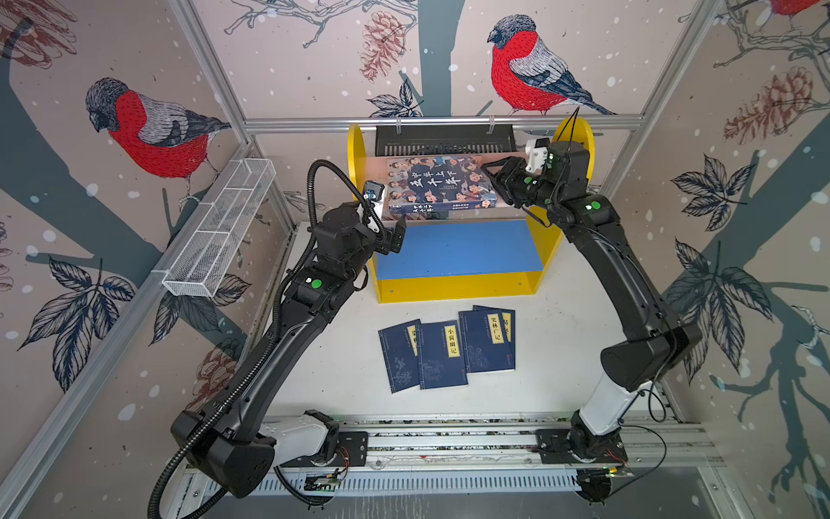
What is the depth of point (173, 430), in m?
0.382
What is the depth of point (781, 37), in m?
0.575
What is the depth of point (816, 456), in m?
0.544
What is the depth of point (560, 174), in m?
0.543
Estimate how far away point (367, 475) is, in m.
0.720
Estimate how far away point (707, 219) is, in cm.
72.9
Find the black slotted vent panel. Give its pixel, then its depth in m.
(392, 141), 0.949 m
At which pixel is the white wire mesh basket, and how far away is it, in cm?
(207, 255), 73.4 cm
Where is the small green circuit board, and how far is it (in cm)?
(333, 483), 70.8 cm
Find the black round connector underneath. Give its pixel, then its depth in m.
(599, 486), 0.714 m
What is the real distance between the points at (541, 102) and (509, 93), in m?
0.102
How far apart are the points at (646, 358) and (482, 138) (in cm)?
71.8
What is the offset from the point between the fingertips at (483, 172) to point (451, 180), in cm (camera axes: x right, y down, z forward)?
-7.2, 1.7, 0.0
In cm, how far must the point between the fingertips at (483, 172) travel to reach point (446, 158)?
10.6
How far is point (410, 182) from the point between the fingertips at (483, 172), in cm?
17.0
